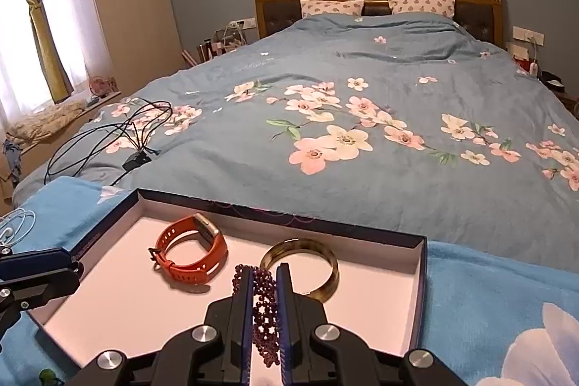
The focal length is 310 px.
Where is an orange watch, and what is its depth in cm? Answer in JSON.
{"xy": [195, 272], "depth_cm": 23.3}
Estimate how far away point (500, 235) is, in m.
0.305
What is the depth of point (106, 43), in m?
1.965
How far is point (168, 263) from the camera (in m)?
0.240
